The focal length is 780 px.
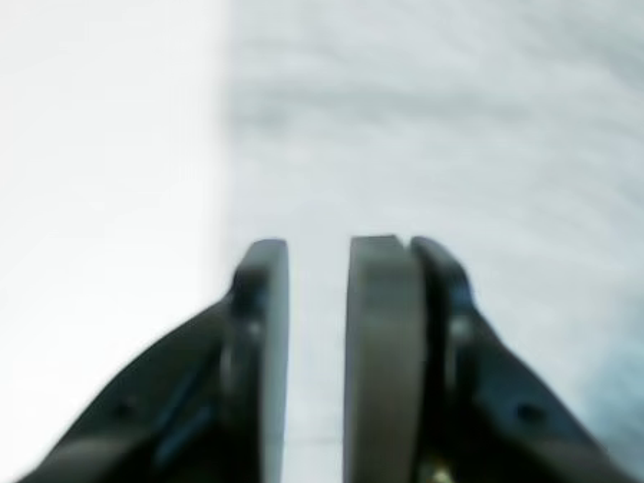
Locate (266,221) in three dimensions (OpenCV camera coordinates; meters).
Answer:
(-0.016, -0.005, 0.225)

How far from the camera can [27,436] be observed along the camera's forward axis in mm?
202

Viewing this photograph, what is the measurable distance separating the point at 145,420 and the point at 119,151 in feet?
0.564

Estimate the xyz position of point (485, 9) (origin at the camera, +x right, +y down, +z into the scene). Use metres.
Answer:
(0.051, -0.071, 0.251)

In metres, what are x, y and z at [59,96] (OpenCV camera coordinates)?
(-0.083, -0.045, 0.257)

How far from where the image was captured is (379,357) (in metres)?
0.093

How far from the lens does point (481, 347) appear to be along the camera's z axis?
3.70 inches

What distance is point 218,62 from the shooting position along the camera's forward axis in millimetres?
254

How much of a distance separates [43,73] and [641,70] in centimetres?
18.6

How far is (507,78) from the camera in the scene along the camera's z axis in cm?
23.8

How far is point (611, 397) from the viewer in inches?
7.37

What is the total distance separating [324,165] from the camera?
0.231m

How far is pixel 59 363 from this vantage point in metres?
0.212

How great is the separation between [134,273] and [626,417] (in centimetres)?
13.7

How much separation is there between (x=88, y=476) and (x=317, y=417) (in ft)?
0.406

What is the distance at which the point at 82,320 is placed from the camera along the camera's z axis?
0.712ft

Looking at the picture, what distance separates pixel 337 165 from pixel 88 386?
93 mm
